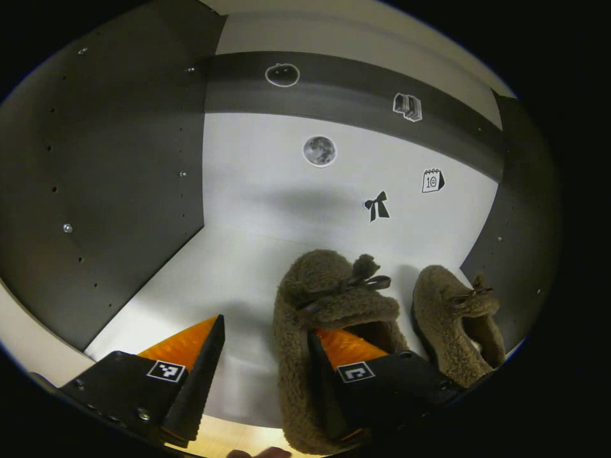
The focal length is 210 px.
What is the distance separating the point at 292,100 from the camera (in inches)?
7.85

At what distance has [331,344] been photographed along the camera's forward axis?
100 millimetres

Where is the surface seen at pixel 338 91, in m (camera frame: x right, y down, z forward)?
(0.049, -0.184, 0.189)

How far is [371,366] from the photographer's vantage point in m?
0.07

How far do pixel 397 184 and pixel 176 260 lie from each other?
0.32 meters

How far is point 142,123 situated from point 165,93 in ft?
0.17

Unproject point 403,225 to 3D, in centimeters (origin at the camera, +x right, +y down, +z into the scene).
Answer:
(15.4, -0.6, 29.0)

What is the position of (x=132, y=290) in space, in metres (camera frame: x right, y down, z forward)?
(-0.177, 0.075, 0.145)

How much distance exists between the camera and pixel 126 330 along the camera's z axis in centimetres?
10.6

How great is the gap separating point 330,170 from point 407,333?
9.55 inches

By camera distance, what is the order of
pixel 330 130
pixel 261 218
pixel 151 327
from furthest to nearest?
pixel 261 218
pixel 330 130
pixel 151 327

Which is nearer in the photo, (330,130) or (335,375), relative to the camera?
(335,375)

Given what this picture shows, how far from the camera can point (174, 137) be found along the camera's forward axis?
169 millimetres

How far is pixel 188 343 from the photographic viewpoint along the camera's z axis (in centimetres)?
8.8

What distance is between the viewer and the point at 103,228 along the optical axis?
0.336ft

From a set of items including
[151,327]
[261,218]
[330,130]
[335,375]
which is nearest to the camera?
[335,375]

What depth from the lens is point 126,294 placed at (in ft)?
0.45

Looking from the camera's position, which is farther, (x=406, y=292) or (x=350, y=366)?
(x=406, y=292)

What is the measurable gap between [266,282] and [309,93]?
260 mm

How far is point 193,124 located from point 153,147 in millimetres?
79

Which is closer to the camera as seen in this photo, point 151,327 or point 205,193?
point 151,327

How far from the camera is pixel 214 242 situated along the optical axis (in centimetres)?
27.7

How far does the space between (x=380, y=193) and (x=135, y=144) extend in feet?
0.95
